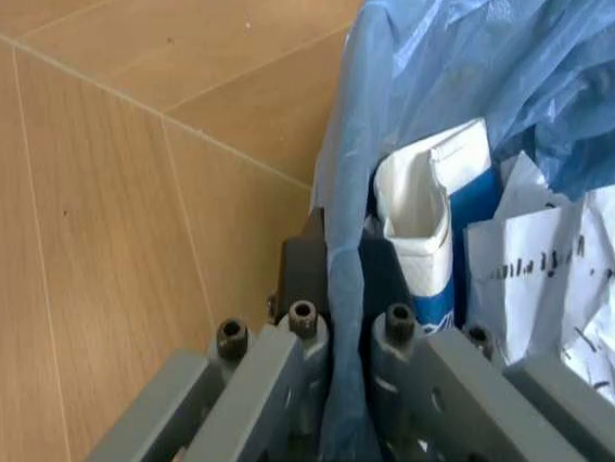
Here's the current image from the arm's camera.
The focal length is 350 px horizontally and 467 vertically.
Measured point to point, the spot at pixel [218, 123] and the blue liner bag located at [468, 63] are 10.3 in apart.
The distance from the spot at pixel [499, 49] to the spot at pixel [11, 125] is 18.0 in.
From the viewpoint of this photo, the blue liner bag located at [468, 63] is 6.9 in away.
